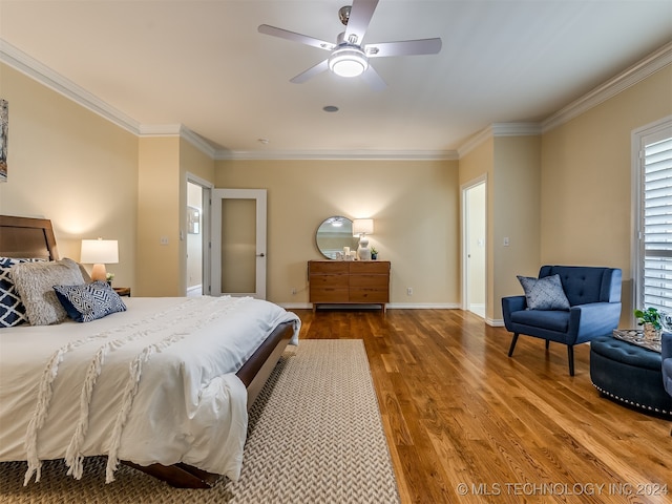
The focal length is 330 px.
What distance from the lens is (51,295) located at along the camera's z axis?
2.07m

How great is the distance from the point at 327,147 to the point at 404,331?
3.17 meters

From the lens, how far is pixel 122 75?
3133 millimetres

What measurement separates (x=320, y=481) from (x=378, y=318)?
3.55m

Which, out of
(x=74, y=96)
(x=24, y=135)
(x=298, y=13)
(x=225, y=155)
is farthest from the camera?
(x=225, y=155)

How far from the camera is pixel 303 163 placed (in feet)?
18.7

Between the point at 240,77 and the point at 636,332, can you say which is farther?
the point at 240,77

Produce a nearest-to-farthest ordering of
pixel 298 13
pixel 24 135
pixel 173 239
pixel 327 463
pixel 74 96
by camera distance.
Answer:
1. pixel 327 463
2. pixel 298 13
3. pixel 24 135
4. pixel 74 96
5. pixel 173 239

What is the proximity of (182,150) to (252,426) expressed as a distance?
3926mm

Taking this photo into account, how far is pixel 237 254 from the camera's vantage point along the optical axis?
580cm

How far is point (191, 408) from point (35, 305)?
1.38 meters

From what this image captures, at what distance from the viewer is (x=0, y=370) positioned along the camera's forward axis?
54.9 inches

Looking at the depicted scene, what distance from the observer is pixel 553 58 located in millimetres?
2842

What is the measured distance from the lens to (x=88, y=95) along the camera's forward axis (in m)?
3.50

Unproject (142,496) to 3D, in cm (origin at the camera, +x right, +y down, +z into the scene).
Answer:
(-83, 104, 142)

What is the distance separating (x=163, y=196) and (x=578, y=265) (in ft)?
17.1

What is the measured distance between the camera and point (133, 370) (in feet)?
4.50

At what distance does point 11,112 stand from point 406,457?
12.8 ft

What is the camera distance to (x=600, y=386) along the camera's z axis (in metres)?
2.38

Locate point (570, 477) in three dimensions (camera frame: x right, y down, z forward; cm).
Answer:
(109, 104, 154)

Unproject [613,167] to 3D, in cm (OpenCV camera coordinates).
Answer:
(274, -83, 327)

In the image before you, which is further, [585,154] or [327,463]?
[585,154]
